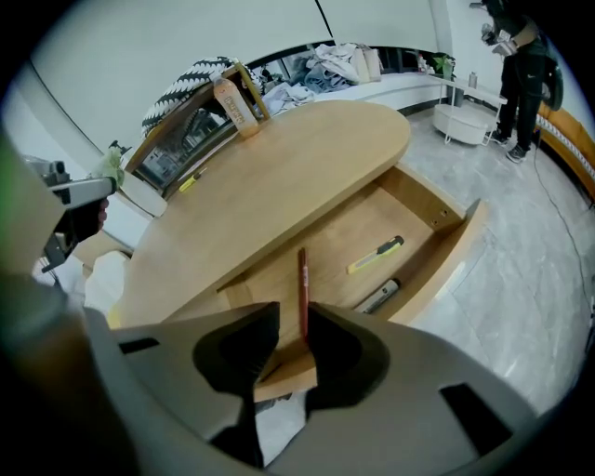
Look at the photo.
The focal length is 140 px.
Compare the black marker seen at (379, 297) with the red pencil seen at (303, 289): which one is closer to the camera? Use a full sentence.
In the depth comparison of the black marker seen at (379, 297) and the red pencil seen at (303, 289), the closer one is the black marker.
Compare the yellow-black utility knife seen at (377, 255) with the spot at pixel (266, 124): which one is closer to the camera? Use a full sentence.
In the depth comparison of the yellow-black utility knife seen at (377, 255) and the spot at pixel (266, 124), the closer one is the yellow-black utility knife seen at (377, 255).
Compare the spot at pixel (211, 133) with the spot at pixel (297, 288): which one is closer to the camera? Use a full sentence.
In the depth comparison of the spot at pixel (211, 133) and the spot at pixel (297, 288), the closer one is the spot at pixel (297, 288).
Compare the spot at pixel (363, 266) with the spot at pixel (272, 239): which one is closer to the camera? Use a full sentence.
In the depth comparison of the spot at pixel (363, 266) and the spot at pixel (272, 239), the closer one is the spot at pixel (272, 239).
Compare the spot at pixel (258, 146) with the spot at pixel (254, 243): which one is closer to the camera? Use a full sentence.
In the depth comparison of the spot at pixel (258, 146) and the spot at pixel (254, 243), the closer one is the spot at pixel (254, 243).
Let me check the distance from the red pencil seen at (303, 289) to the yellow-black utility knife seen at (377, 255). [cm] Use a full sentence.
The red pencil seen at (303, 289) and the yellow-black utility knife seen at (377, 255) are 13 cm apart.
